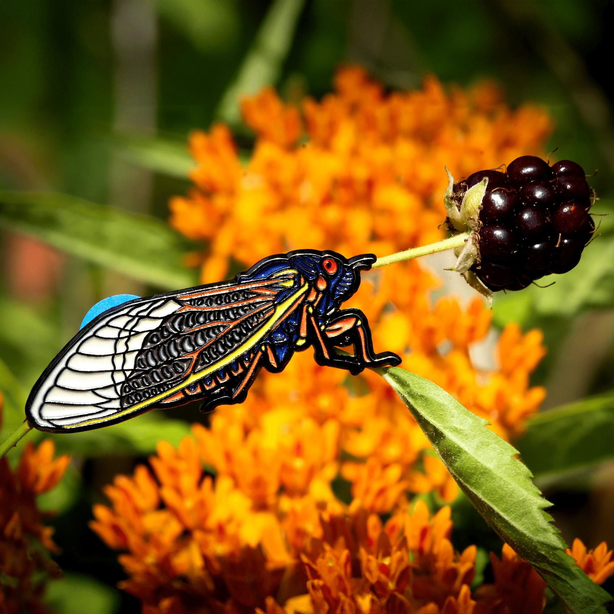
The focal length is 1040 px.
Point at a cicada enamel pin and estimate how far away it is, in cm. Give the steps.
Pixel: (207, 341)
Endpoints: (29, 399), (369, 268)
Apparent size = √((369 - 29)² + (399 - 268)²) = 364 px
True size ≈ 4.6 cm
Distance = focal length × true size / apparent size = 1040 × 4.6 / 364 = 13.1 cm
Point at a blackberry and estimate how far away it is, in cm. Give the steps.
Pixel: (531, 220)
Endpoints: (492, 289), (565, 160)
Apparent size = √((565 - 492)² + (289 - 160)²) = 148 px
True size ≈ 1.9 cm
Distance = focal length × true size / apparent size = 1040 × 1.9 / 148 = 13.4 cm
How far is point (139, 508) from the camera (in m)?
0.182
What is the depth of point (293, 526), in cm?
17.4
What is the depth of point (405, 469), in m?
0.187
